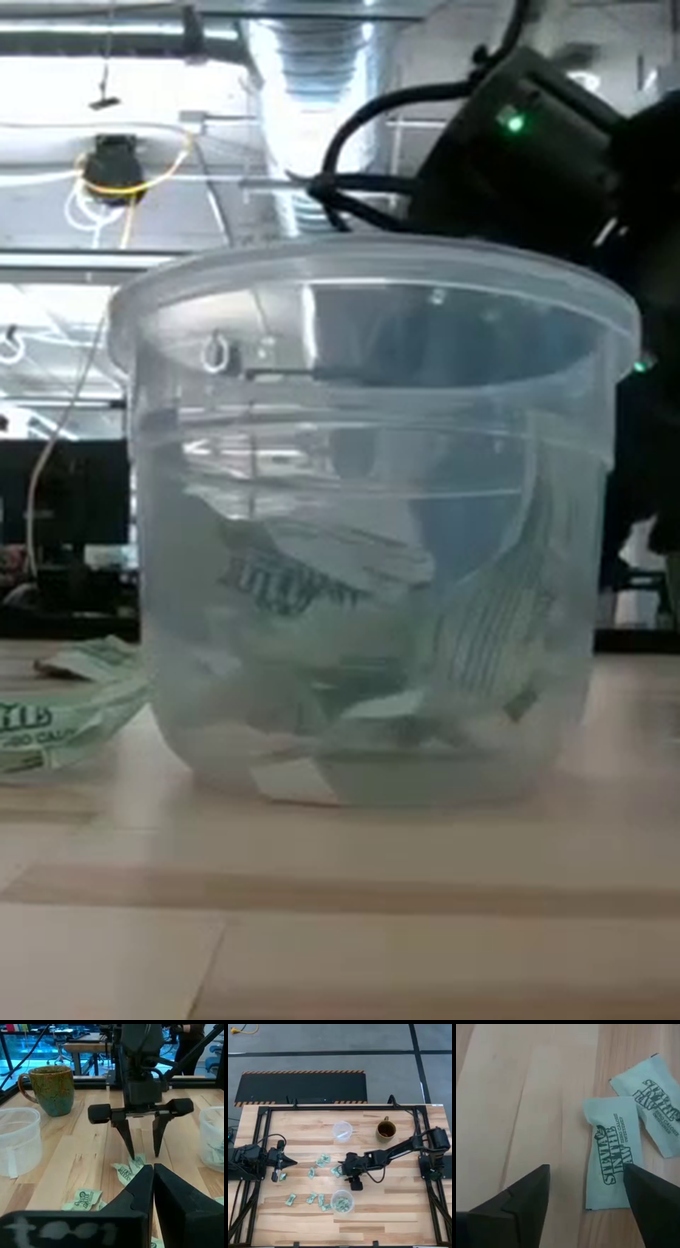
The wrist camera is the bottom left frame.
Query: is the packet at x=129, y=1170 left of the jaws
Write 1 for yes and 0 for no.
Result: 1
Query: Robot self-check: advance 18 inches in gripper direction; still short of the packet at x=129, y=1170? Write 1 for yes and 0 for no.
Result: 0
